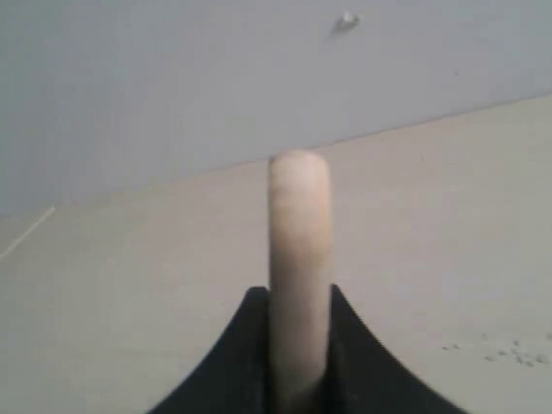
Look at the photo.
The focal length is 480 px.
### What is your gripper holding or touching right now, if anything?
A pale, round-ended rod

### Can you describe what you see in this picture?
A pale, round-ended rod stands upright between two dark gripper fingers, in front of a plain beige surface with a greyish area beyond it.

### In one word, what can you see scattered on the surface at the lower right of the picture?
Specks

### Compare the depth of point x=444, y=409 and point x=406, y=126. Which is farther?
point x=406, y=126

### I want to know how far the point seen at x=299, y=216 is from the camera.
roughly 7.9 centimetres

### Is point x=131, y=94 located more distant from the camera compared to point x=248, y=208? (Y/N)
Y

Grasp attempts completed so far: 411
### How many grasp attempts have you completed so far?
I have completed 411 grasp attempts so far.

